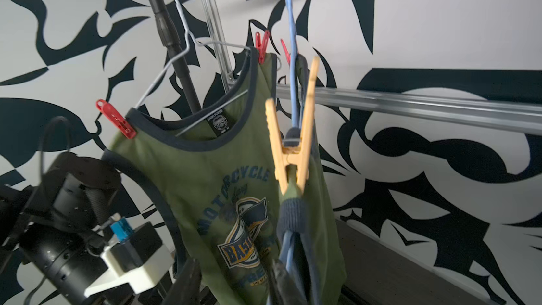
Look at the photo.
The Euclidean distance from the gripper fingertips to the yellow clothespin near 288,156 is 6.2 cm.
